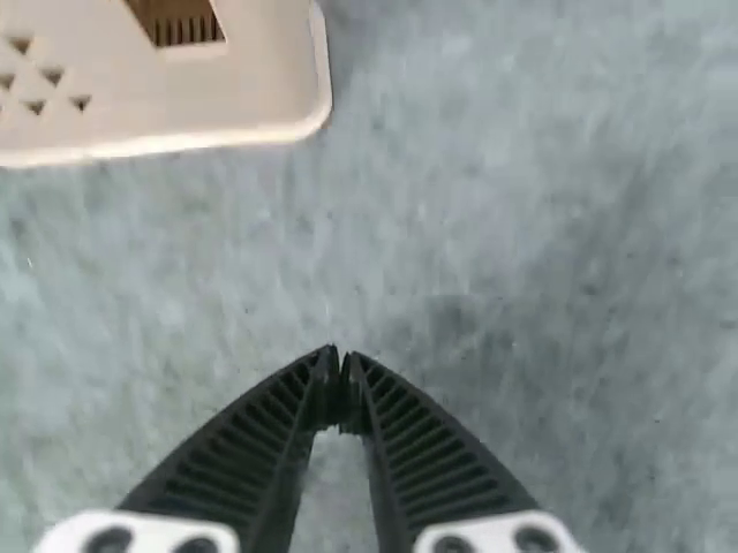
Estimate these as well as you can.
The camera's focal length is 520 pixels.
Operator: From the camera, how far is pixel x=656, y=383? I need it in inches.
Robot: 6.9 in.
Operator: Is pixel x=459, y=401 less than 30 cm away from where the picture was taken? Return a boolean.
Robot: True
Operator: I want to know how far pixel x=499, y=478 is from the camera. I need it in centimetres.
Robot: 8.7 cm.
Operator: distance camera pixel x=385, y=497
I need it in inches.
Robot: 3.4 in.
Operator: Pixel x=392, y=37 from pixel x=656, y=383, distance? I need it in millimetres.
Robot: 162 mm.
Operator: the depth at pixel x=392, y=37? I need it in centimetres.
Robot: 21.3 cm.
